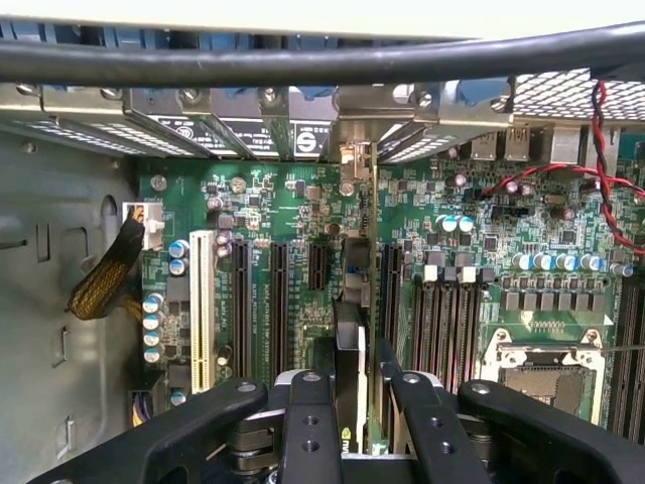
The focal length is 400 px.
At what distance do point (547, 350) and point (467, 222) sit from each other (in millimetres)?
89

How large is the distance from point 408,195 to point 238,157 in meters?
0.094

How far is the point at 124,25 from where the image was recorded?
0.060 metres

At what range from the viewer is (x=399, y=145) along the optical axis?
14.5cm

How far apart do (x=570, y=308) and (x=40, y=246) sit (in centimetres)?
26.2

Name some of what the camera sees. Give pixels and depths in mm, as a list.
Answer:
- gpu (350, 348): 137 mm
- motherboard (504, 227): 223 mm

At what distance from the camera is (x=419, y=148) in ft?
0.476

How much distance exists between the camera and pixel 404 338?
226 mm

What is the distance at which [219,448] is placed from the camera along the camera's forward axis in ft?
0.308

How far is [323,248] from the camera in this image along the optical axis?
0.703 ft

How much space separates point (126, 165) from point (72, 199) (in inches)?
2.02

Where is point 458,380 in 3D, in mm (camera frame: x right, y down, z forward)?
(79, 78, 229)

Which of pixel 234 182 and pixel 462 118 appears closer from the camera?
pixel 462 118

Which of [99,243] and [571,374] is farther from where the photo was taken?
[571,374]

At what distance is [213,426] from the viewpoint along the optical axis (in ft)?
0.295

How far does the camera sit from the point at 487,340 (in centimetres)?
22.9

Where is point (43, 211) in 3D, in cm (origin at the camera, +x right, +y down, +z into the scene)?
(-10.2, -1.3, 14.4)
